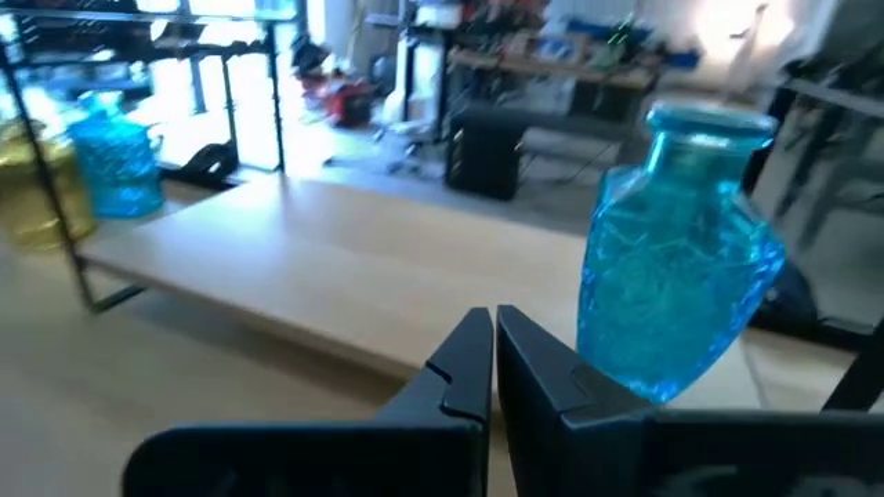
Input: If the cyan-blue vase at (x=112, y=142) were packed so it is in the same image column as the blue vase at (x=685, y=254), would that mean pushing it left?
Output: no
Input: With the gripper at the image centre, which of its sides is less likely to bump the blue vase at (x=685, y=254), right or left?
Output: left
Input: If someone blew on the cyan-blue vase at (x=112, y=142) from the side facing the middle of the photo, which way would it drift in the image, right or left?
Output: left
Input: Moving straight at a fixed speed, which of the blue vase at (x=685, y=254) or the cyan-blue vase at (x=112, y=142) would take the camera fewer seconds to touch?
Output: the blue vase
Input: If the photo is revealed on screen with an upward wipe, which of the cyan-blue vase at (x=112, y=142) or the blue vase at (x=685, y=254) shows up first?
Output: the blue vase
